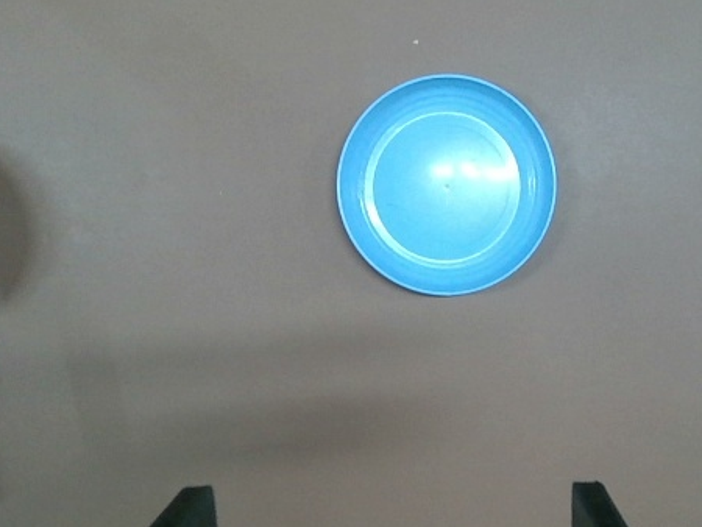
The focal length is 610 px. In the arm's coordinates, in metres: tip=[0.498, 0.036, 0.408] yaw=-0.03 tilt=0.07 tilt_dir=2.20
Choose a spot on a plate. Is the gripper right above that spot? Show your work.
Plate: at (446, 173)
Going straight down, the gripper lands at: (436, 309)
Offset right in the image ≈ 0.011 m
Offset up in the image ≈ 0.126 m
Image right, in the arm's axes = (cos(yaw), sin(yaw)) = (cos(-0.03), sin(-0.03)) = (1.000, -0.030)
Image up, in the arm's axes = (-sin(yaw), cos(yaw)) = (0.030, 1.000)
Move = offset right * image right + offset up * image up = 0.011 * (1.000, -0.030) + 0.126 * (0.030, 1.000) = (0.015, 0.126) m
Goal = tip + move = (0.498, 0.036) + (0.015, 0.126) = (0.513, 0.162) m
Length of the move = sqrt(0.015^2 + 0.126^2) = 0.127 m
Lined up (within 0.02 m)? 0.127 >= 0.02, so no
